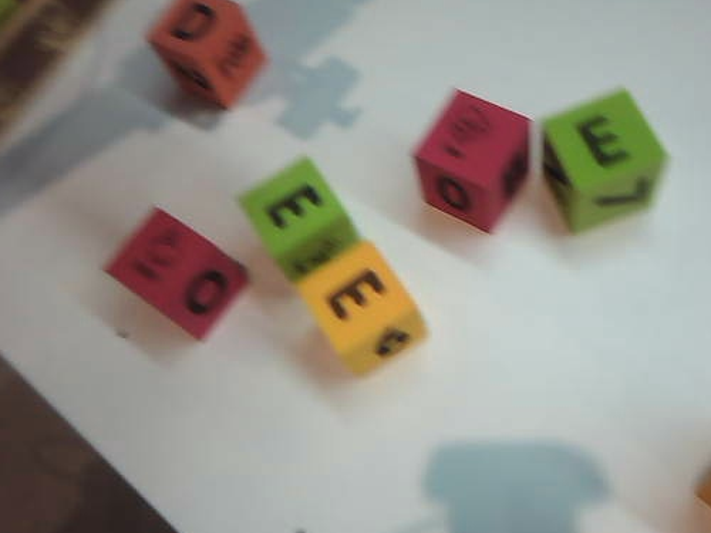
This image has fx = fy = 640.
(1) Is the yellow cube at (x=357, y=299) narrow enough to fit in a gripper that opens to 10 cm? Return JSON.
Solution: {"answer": true}
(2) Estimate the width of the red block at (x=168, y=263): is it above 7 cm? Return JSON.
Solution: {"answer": false}
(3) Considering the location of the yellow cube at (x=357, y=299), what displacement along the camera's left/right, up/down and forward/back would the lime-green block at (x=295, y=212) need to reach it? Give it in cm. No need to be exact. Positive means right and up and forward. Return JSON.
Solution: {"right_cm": 4, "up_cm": -5, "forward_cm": -3}
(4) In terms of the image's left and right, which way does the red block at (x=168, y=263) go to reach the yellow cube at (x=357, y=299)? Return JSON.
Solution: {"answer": "right"}
